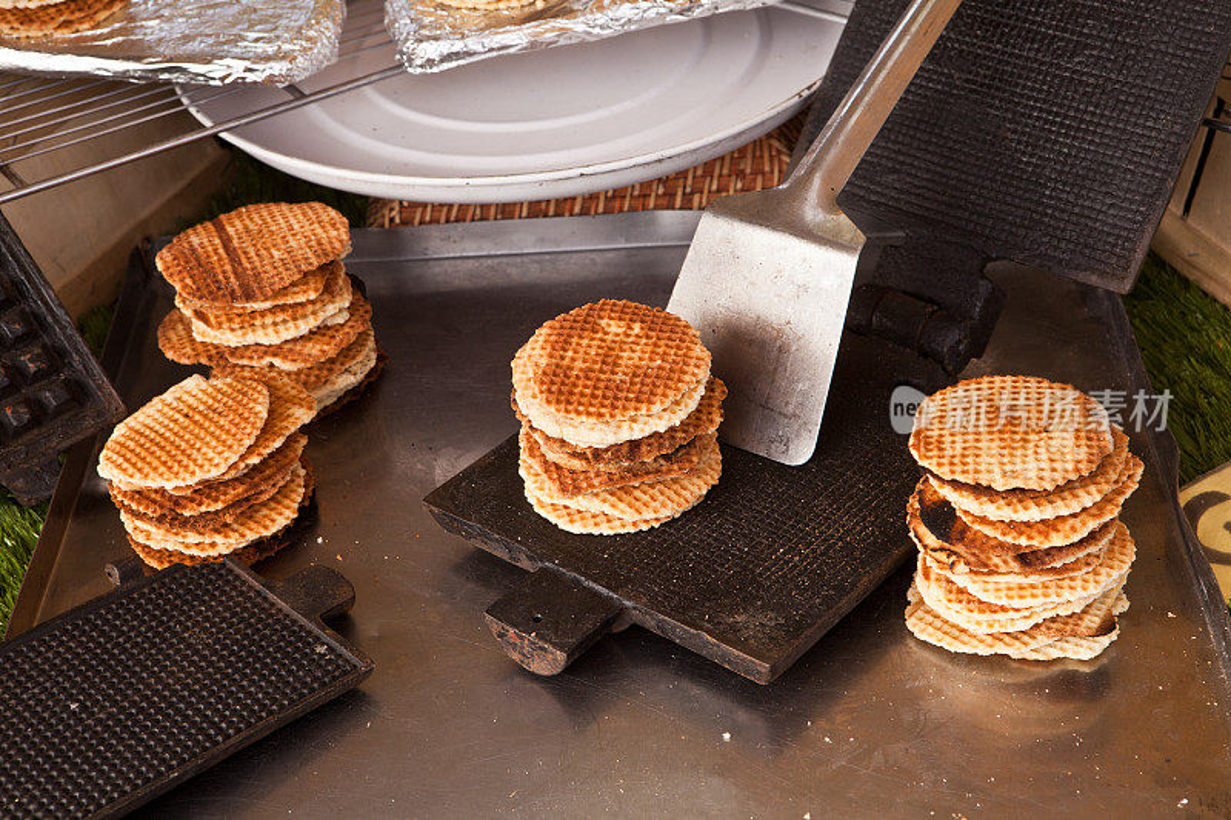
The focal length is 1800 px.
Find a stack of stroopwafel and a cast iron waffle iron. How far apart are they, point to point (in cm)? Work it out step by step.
Stack of stroopwafel: at (1017, 520), depth ≈ 73.8 cm
Cast iron waffle iron: at (716, 546), depth ≈ 81.7 cm
Difference across the image ≈ 12.0 cm
Depth difference = 81.7 - 73.8 = 7.9 cm
Straight-line distance = √(difference across the image² + depth difference²) = √(12.0² + 7.9²) = 14.4 cm
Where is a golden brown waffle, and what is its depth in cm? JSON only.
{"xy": [1014, 639], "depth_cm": 77.9}
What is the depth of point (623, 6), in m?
0.989
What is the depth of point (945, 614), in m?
0.787
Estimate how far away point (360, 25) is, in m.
1.120
